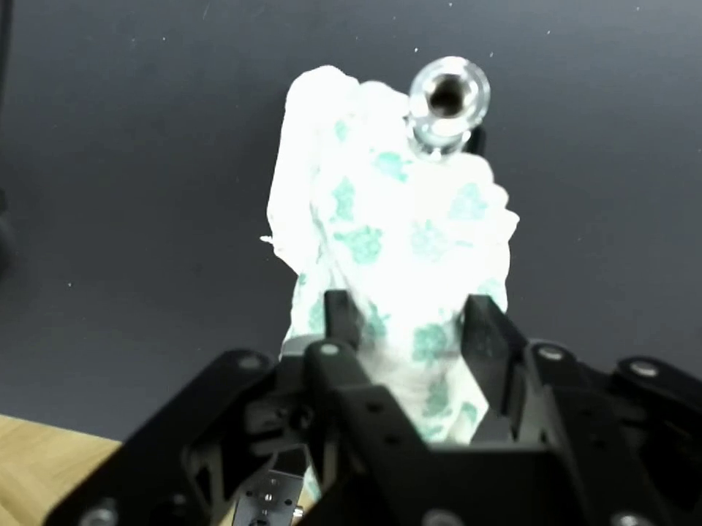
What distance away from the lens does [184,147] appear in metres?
0.341

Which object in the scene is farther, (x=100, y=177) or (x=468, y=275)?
(x=100, y=177)

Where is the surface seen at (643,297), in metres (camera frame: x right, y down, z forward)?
(0.206, 0.025, 0.396)

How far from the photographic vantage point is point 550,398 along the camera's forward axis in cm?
10.3

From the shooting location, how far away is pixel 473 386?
17.2cm

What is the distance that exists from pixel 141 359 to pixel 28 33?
0.229 metres

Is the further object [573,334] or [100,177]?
[573,334]

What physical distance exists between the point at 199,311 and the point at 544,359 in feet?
0.975

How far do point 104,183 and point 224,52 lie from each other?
11.7 centimetres

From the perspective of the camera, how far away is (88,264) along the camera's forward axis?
36.5 centimetres

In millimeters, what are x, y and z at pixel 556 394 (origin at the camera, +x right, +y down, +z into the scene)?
(39, 25, 105)

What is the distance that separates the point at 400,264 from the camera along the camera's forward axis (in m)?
0.158

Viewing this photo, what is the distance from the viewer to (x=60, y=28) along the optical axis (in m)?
0.313

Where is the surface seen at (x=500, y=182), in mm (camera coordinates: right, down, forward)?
(98, -53, 361)

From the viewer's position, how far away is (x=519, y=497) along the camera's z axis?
0.087 m

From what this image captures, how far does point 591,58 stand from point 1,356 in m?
0.456

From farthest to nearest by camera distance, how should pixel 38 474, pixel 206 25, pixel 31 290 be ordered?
pixel 38 474 → pixel 31 290 → pixel 206 25

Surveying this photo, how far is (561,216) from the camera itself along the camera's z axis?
37.1 cm

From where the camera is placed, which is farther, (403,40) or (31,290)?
(31,290)

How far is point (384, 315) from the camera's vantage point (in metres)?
0.156

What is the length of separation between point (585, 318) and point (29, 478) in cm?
145.3

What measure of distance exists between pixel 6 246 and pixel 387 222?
32.0 centimetres

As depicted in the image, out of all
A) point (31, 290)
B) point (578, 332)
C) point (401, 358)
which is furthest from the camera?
point (578, 332)
